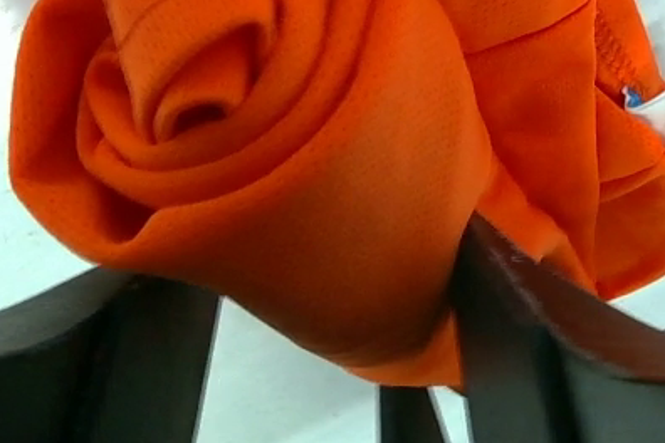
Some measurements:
The fabric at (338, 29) lies roughly 62 millimetres from the fingertips.
